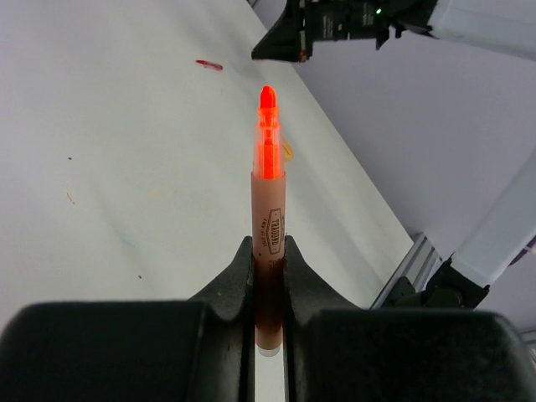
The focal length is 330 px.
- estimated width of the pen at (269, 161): 1 cm
